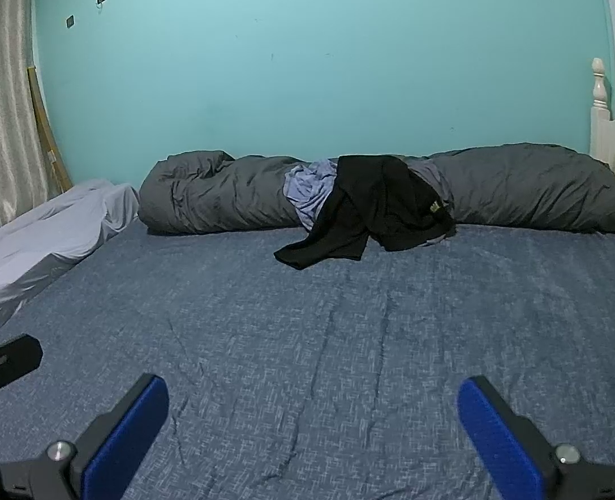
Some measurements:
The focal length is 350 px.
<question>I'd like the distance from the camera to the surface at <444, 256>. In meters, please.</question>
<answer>0.866 m</answer>
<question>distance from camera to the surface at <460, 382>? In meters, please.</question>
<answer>0.503 m</answer>
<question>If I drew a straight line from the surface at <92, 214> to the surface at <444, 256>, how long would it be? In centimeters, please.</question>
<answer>138.8 cm</answer>
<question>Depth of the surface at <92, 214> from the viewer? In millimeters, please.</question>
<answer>1308 mm</answer>
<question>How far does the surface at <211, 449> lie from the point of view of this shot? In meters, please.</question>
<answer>0.455 m</answer>
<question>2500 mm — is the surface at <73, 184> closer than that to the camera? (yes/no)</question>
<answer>Yes</answer>
